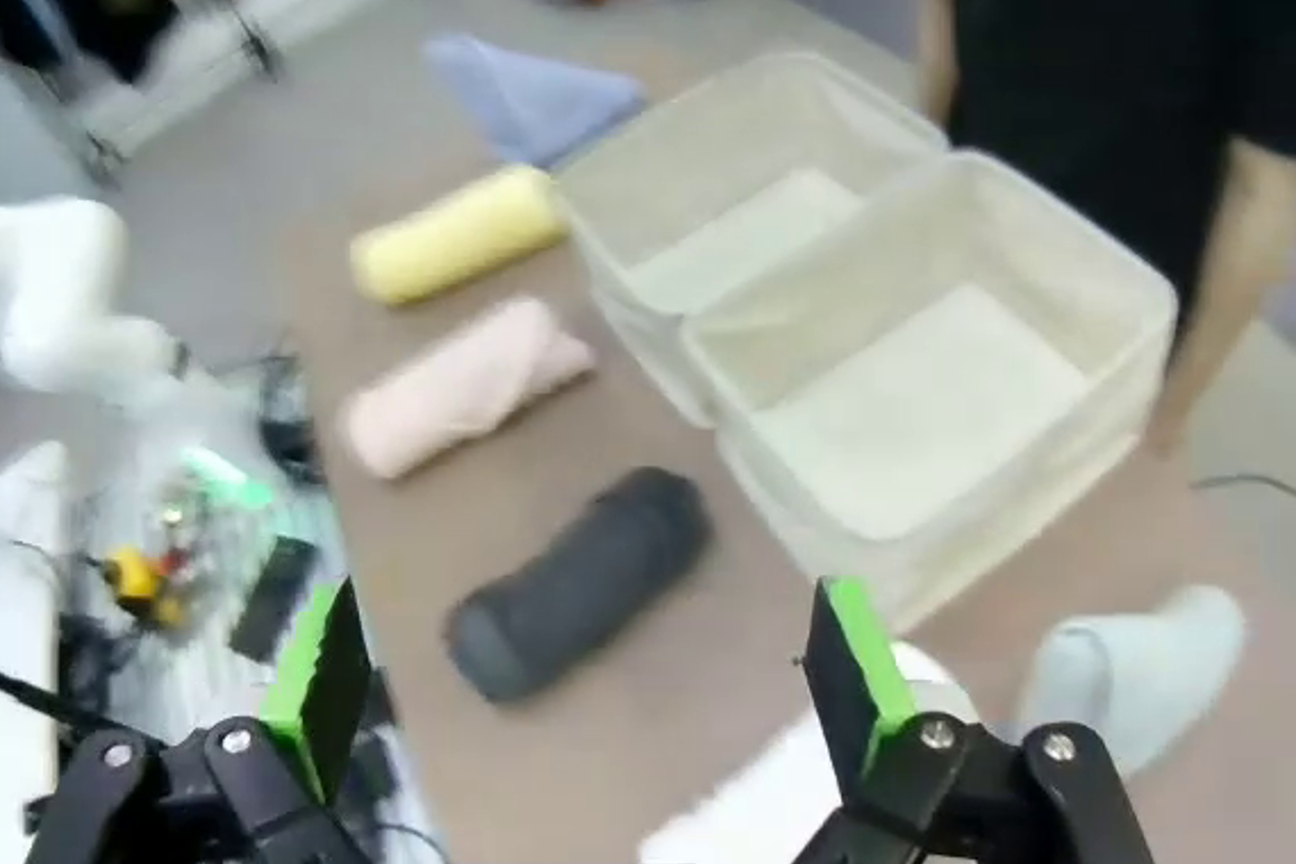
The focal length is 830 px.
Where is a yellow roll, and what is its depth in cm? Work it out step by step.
Position in the image: (501, 219)
Endpoints: (440, 201), (473, 275)
Apparent span = sqrt((473 - 440)^2 + (275 - 201)^2) = 81 px
Actual span: about 8.8 cm
Depth = focal length * actual span / apparent span = 830 * 8.8 / 81 = 90.2 cm
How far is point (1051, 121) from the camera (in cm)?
60.3
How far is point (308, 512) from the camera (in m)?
0.955
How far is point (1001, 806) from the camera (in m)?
0.084
